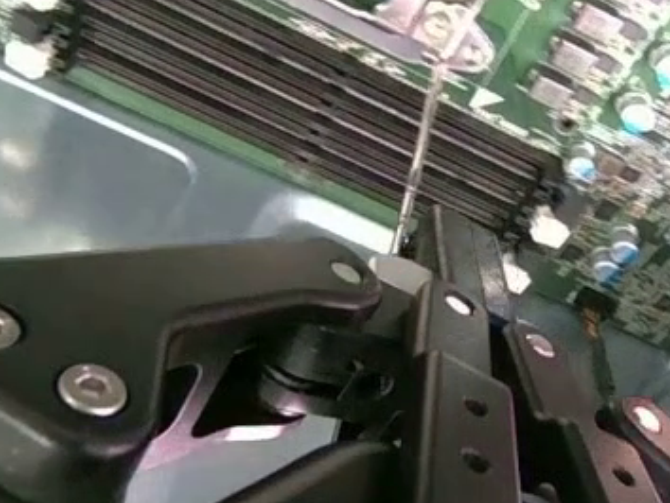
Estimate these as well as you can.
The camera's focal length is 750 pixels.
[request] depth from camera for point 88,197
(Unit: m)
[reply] Point 88,197 sits about 0.207m away.
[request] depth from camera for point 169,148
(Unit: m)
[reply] Point 169,148 sits about 0.231m away.
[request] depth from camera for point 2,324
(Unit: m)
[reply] Point 2,324 sits about 0.078m away.
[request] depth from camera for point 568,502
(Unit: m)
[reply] Point 568,502 sits about 0.090m away.
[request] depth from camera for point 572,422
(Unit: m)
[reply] Point 572,422 sits about 0.100m away.
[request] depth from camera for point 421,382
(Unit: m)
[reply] Point 421,382 sits about 0.094m away.
